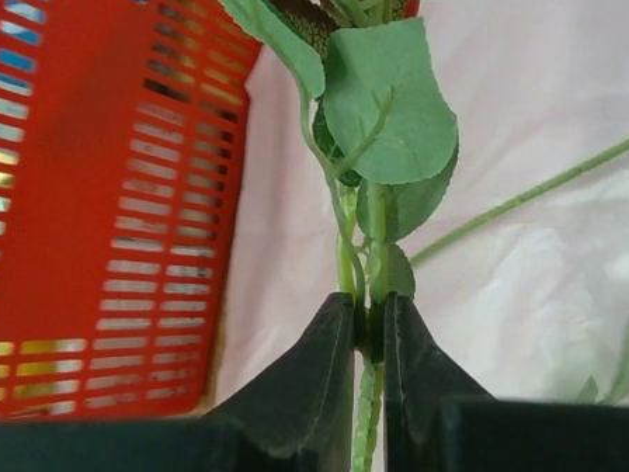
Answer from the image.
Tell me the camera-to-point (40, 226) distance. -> 16.6 in
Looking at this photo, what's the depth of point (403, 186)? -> 5.0 in
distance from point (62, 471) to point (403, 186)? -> 4.0 in
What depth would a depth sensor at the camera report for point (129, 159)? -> 18.2 in
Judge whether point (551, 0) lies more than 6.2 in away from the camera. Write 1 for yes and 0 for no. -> 1
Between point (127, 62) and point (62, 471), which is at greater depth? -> Point (127, 62)
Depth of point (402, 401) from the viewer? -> 3.2 in
